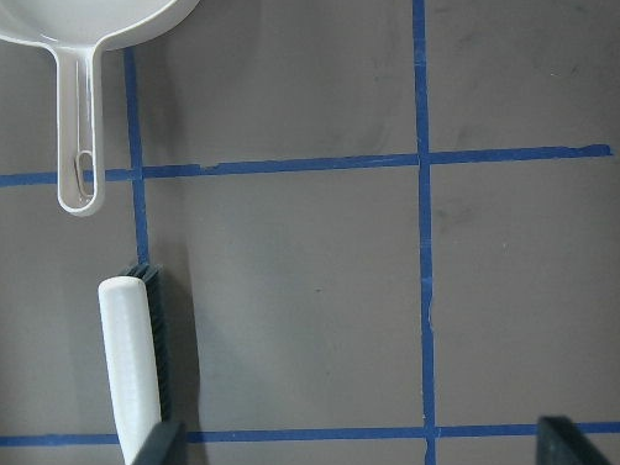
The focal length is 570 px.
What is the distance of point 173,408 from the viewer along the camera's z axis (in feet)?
1.691

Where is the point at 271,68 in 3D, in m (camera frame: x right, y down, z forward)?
(-0.032, -0.136, 0.471)

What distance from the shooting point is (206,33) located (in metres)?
0.473

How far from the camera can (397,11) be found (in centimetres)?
45.8

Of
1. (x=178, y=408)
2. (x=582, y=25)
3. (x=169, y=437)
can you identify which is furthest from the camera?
(x=178, y=408)

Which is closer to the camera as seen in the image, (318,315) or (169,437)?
(169,437)

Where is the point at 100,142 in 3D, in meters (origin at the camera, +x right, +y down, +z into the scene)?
(-0.154, -0.066, 0.421)

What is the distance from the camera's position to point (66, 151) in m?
0.437

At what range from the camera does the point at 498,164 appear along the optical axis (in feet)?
1.533

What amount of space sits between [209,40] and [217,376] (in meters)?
0.290

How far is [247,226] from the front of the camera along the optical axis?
489 millimetres

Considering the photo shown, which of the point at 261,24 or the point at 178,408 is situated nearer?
the point at 261,24

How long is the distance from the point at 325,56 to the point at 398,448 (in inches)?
13.54

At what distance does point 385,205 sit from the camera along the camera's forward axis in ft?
1.569

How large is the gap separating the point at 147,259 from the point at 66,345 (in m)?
0.111

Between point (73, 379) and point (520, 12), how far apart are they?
1.625 ft

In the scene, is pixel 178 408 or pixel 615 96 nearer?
pixel 615 96

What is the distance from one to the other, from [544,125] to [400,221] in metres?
0.140

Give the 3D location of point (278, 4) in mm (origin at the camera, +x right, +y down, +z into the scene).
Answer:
(-26, -187, 464)

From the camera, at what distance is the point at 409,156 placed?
0.472 m

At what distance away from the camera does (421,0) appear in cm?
45.5

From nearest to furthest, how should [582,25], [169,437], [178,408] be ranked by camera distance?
[169,437] → [582,25] → [178,408]

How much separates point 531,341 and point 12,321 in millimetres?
456
